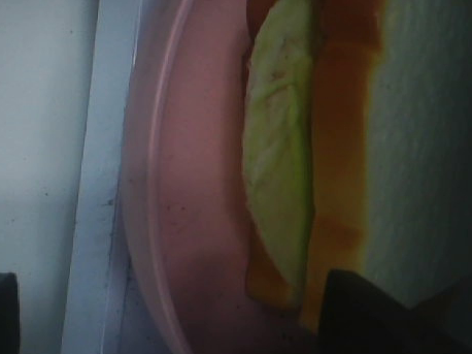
How far to go forward till I'm level with the pink plate located at column 192, row 206, in centimetres?
=> 6.9 centimeters
Does the TCP fall short of the sandwich located at column 357, row 134 after 10 centimeters along its heading?
=> no
Checking alignment with the sandwich located at column 357, row 134: does the arm go left or right?
=> right
Would the tool's pointing direction hit within 2 centimeters of the pink plate located at column 192, row 206?
=> yes
Looking at this wrist-camera photo, should the end effector go up or down to be pointed right at the sandwich located at column 357, row 134?
=> up
